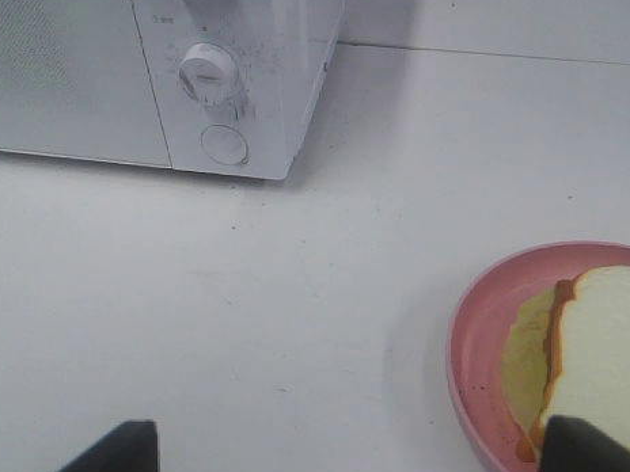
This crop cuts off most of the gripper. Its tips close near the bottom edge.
Q: What's the distance between the gripper's fingertips and the round button @ (223,144)? Tell me briefly.
A: Approximately 43 centimeters.
Q: Is the round pink plate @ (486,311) located at the right of the gripper, in this picture? True or false?
A: True
Q: I need the approach-axis distance from the fingertips to the microwave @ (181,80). Tell me briefly.
A: Something like 38 centimeters.
